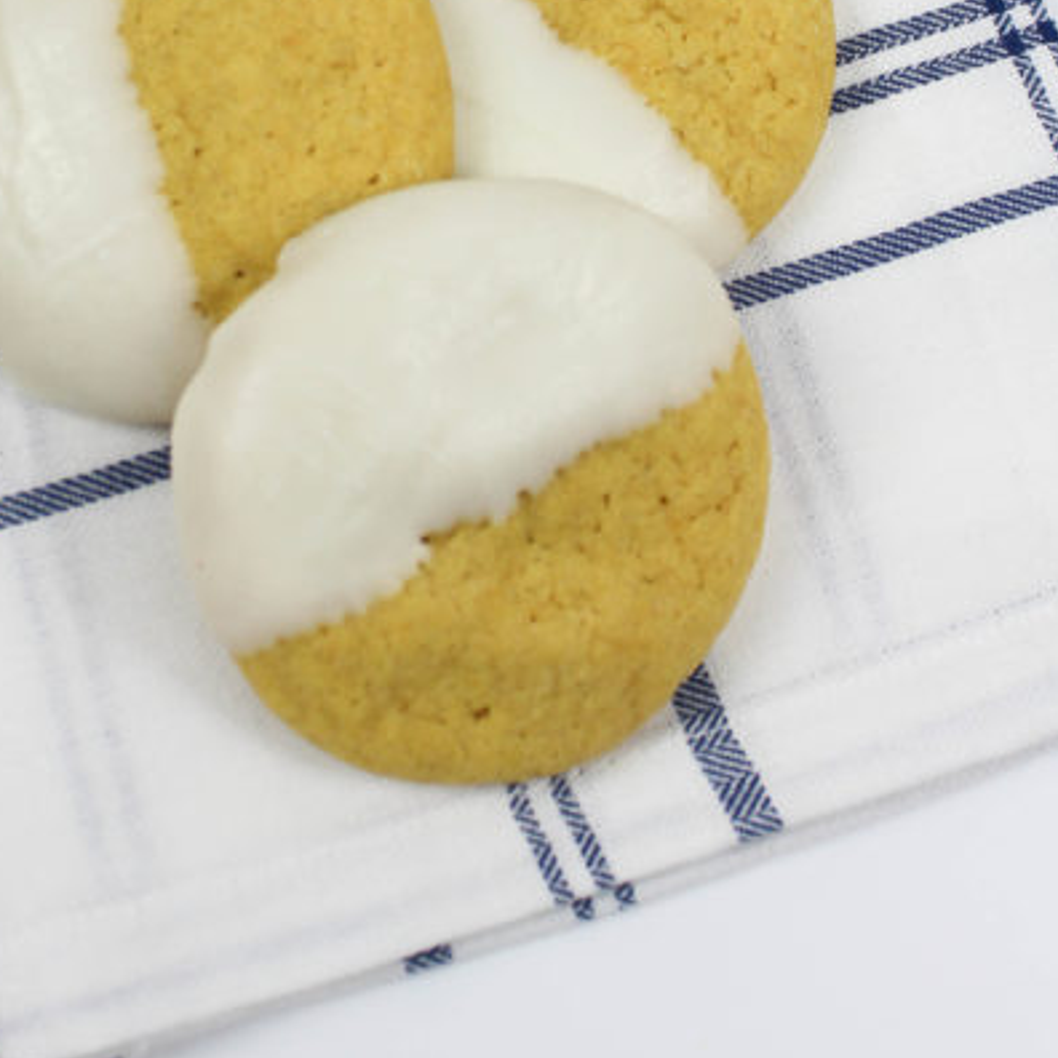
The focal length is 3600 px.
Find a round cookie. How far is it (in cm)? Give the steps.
Position in the image: (474, 476)
Edges: (311, 741), (645, 215)
Span in pixels = sqrt((645 - 311)**2 + (741 - 215)**2) = 623 px
Physical span ~ 6.3 cm
Distance from the camera = focal length * physical span / span in pixels = 3600 * 6.3 / 623 = 36.4 cm
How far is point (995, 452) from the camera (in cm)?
38.8
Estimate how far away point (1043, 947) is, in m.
0.383
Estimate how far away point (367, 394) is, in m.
0.361
